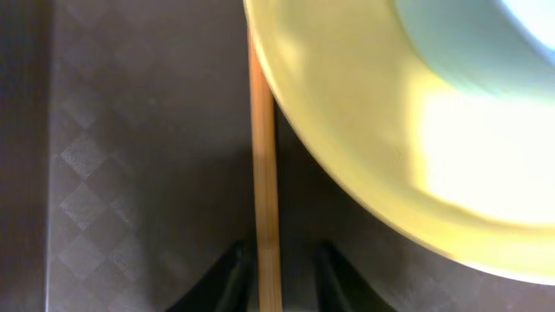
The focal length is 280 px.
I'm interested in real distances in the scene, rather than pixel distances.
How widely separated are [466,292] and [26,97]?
165 mm

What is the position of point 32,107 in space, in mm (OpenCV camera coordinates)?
(-85, -17, 96)

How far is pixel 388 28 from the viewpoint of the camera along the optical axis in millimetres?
91

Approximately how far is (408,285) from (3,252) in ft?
0.453

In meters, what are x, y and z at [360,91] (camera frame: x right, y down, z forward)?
(0.026, -0.021, 0.091)

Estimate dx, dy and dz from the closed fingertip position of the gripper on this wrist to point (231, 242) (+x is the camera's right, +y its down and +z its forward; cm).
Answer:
(-1.5, -0.5, 0.0)

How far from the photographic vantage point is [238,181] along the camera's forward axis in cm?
9.6

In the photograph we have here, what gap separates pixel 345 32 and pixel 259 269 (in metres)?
0.083

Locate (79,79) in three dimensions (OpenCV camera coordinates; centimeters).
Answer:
(-6.9, -2.7, 9.6)

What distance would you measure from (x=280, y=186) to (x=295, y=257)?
0.080 ft

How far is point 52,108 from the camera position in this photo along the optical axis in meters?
0.096

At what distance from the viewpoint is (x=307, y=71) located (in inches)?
3.56

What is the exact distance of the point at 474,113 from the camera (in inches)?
3.62

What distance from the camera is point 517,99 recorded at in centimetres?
9.2

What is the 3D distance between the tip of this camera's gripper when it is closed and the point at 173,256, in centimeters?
3.5

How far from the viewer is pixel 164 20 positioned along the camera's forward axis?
0.320 feet

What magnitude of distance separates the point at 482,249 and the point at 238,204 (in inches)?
3.03

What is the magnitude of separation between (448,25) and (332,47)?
3.9cm

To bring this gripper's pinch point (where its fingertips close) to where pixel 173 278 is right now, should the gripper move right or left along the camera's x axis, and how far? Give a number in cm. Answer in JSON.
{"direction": "left", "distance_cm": 3.5}

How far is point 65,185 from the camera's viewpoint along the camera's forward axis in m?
0.095

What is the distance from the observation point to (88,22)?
97mm
